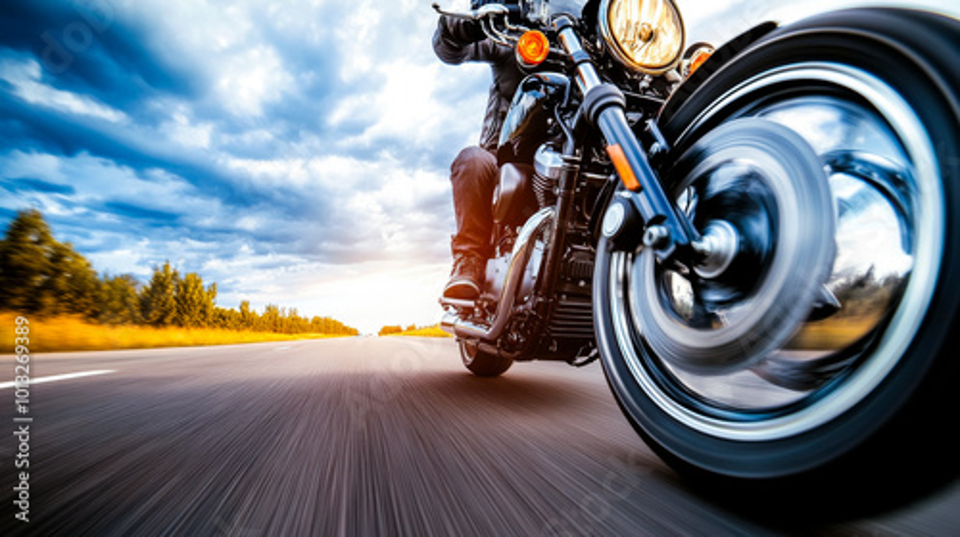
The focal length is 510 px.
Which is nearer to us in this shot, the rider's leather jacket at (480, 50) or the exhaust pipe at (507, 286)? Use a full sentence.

From the camera's viewpoint, the closer of the rider's leather jacket at (480, 50) and the exhaust pipe at (507, 286) is the exhaust pipe.

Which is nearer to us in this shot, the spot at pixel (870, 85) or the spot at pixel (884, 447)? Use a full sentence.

From the camera's viewpoint, the closer of the spot at pixel (870, 85) and the spot at pixel (884, 447) is the spot at pixel (884, 447).

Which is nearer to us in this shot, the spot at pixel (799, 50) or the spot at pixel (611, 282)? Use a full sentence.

From the camera's viewpoint, the closer of the spot at pixel (799, 50) and the spot at pixel (611, 282) is the spot at pixel (799, 50).

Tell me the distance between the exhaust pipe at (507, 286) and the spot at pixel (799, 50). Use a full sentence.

The distance from the exhaust pipe at (507, 286) to the spot at pixel (799, 50) is 72.5 cm.

